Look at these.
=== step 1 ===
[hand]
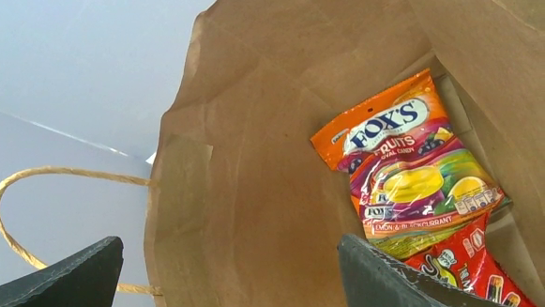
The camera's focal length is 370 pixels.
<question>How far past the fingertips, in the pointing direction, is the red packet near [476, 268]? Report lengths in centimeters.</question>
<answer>6.0</answer>
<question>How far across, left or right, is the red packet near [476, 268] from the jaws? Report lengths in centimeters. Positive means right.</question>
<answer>18.9</answer>
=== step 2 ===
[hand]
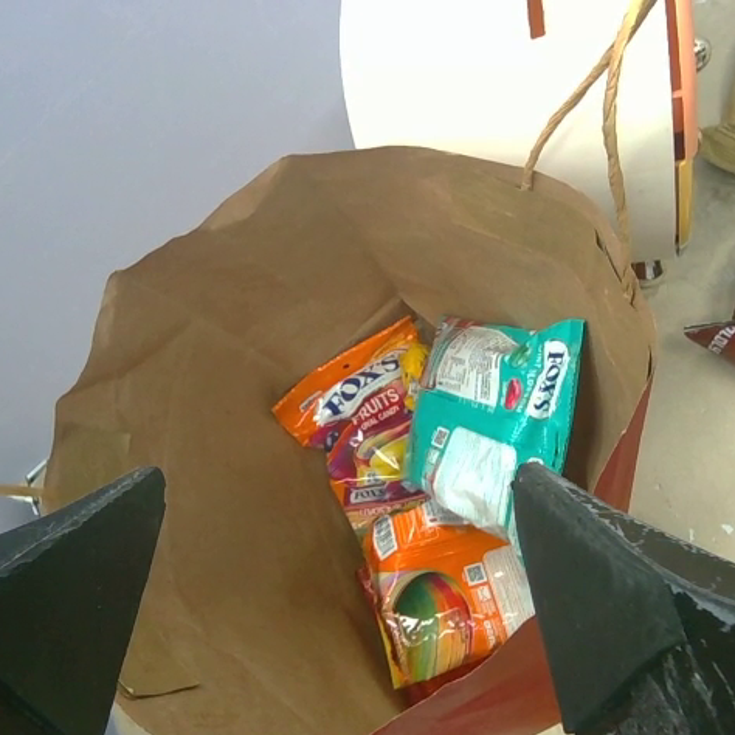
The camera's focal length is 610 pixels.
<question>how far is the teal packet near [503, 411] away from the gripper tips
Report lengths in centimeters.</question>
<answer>21.1</answer>
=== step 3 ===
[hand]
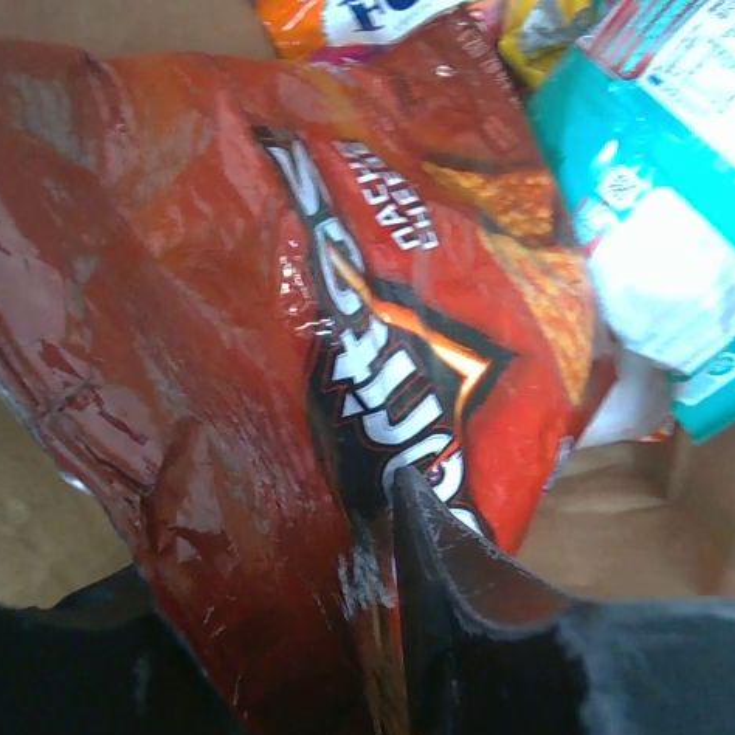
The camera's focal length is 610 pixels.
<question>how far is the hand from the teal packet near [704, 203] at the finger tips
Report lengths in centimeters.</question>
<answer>16.1</answer>
